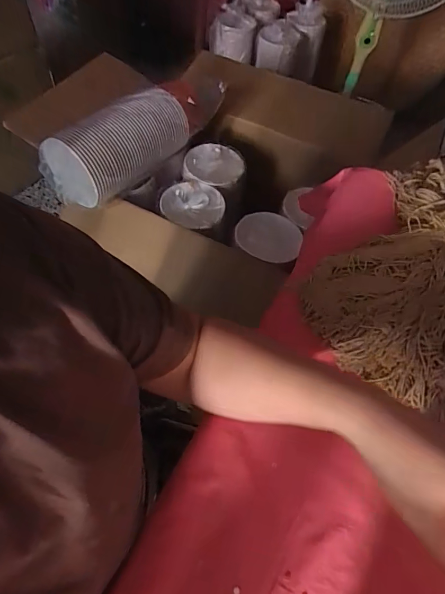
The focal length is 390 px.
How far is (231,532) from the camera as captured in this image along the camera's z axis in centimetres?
34.1

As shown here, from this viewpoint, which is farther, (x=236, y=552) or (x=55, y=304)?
(x=236, y=552)

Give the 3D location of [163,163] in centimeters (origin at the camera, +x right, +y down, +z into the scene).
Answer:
(-16.5, -37.5, 109.7)

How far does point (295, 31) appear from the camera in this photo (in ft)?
5.659

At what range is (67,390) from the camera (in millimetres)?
252

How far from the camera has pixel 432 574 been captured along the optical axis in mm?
330

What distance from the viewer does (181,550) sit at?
0.333 metres

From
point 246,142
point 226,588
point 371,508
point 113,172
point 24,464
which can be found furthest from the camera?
point 246,142

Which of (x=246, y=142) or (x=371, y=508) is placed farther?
(x=246, y=142)

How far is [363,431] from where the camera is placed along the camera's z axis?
27.1 cm

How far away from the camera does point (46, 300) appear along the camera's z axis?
0.233m

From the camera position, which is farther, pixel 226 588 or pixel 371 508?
pixel 371 508

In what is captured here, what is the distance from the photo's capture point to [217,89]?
3.240 ft

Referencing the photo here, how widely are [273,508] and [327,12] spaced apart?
6.332ft

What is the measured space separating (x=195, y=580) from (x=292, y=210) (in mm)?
857

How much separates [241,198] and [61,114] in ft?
2.115

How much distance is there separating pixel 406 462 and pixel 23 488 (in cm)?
24.0

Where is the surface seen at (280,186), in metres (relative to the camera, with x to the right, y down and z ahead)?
(0.192, -0.365, 1.287)

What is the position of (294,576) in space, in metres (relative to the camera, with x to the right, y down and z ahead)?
(0.061, 0.236, 0.330)

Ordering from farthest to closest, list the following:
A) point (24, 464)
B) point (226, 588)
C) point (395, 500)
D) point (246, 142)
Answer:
point (246, 142)
point (226, 588)
point (395, 500)
point (24, 464)

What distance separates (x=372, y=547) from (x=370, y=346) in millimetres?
189

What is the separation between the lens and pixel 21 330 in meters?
0.224

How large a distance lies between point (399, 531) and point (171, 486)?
20.8 cm
